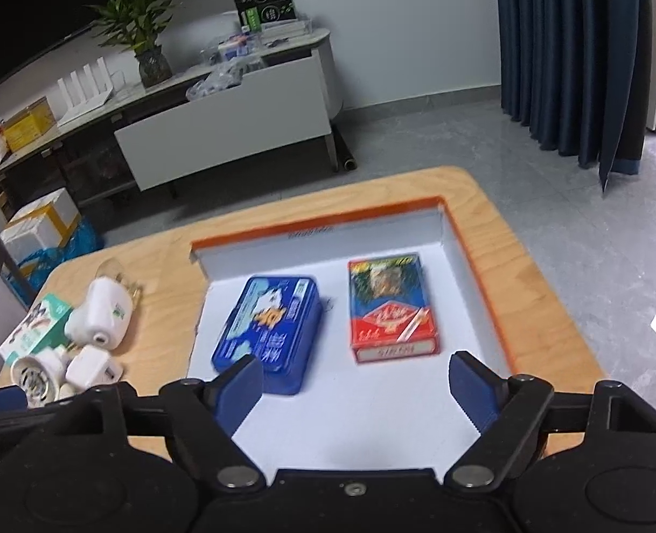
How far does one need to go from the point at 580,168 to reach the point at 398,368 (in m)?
1.149

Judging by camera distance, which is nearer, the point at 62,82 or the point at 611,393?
the point at 611,393

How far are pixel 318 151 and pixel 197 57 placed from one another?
59.4cm

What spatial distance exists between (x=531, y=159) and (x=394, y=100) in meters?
0.643

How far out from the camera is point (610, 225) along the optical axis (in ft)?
2.785

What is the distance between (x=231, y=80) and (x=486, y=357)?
101.1cm

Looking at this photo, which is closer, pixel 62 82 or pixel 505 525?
pixel 505 525

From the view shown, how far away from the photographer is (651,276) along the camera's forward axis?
0.697m

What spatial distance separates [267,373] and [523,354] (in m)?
0.173

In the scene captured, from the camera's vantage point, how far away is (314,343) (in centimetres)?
29.6

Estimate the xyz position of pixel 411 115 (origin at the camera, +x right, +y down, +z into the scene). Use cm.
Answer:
(34.1, -63.3, 156.8)

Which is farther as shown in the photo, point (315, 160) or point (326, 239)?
point (315, 160)

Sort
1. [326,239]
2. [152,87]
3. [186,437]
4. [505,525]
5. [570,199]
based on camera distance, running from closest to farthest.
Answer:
[505,525] < [186,437] < [326,239] < [570,199] < [152,87]

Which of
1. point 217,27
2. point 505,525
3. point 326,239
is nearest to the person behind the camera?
point 505,525

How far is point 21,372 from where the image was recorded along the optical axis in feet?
0.863

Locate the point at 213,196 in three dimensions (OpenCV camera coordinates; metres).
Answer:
(-0.408, -0.245, 1.365)

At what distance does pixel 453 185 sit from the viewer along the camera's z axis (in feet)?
1.386

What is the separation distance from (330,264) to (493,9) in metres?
1.513

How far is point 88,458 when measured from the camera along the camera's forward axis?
5.5 cm

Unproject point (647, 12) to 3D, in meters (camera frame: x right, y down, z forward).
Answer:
(0.775, -0.635, 0.595)

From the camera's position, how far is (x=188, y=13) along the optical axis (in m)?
1.184

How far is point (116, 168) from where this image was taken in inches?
48.47

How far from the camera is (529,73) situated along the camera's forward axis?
115.8 cm
